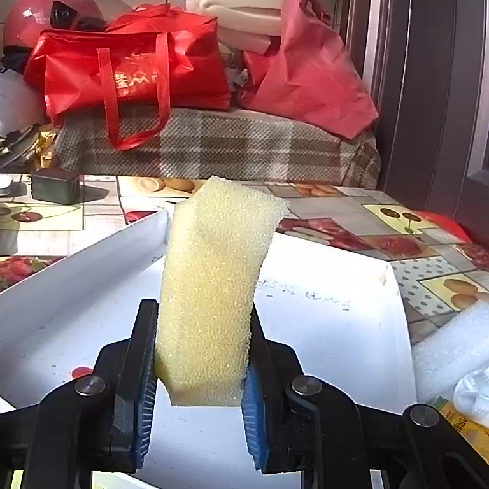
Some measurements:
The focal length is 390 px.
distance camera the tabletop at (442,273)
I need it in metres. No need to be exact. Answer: Around 0.45 metres.
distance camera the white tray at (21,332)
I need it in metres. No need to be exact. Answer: Around 0.25 metres.
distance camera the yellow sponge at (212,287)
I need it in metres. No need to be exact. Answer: Around 0.09 metres.
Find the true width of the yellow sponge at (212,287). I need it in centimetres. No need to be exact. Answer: Around 2 centimetres.
